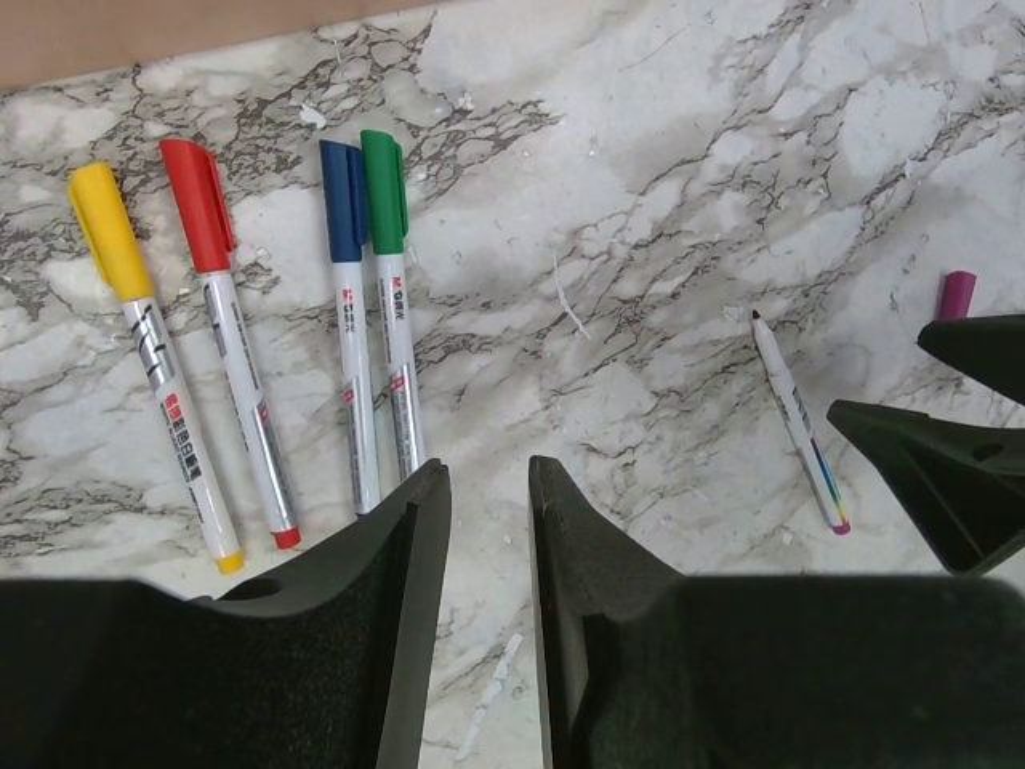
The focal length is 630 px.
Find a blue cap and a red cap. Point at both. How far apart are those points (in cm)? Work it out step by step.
Blue cap: pixel (340, 159), depth ≈ 21.0 cm
Red cap: pixel (189, 164), depth ≈ 19.6 cm
Gap in the image plane ≈ 4.4 cm
Depth gap = 21.0 − 19.6 = 1.4 cm
Straight-line distance = √(gap in the image plane² + depth gap²) = √(4.4² + 1.4²) = 4.6 cm
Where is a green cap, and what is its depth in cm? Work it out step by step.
Location: (381, 152)
Edge pixels: (379, 132), (393, 253)
Size in pixels = √((393 − 379)² + (253 − 132)²) = 122 px
True size ≈ 4.1 cm
Depth = focal length × true size ÷ size in pixels = 630 × 4.1 ÷ 122 = 21.2 cm
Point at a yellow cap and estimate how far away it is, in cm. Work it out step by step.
Location: (93, 193)
Edge pixels: (85, 167), (132, 300)
Size in pixels = √((132 − 85)² + (300 − 167)²) = 141 px
True size ≈ 4.1 cm
Depth = focal length × true size ÷ size in pixels = 630 × 4.1 ÷ 141 = 18.3 cm
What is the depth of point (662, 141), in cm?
26.0
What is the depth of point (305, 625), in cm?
4.8
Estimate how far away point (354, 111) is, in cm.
21.9
